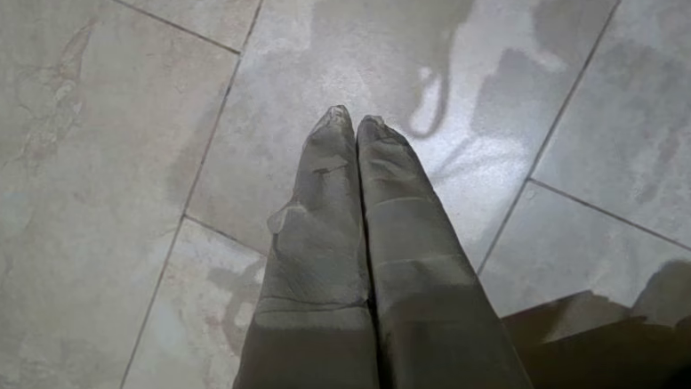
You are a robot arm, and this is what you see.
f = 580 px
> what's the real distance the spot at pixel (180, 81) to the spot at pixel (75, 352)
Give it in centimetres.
about 40.5 cm
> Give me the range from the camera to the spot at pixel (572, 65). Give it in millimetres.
about 606 mm
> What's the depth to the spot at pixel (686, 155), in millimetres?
about 605 mm
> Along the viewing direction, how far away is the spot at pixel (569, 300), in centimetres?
about 65.3 cm
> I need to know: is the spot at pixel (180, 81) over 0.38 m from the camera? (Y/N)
Y
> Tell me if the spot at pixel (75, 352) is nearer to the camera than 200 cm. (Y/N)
Y
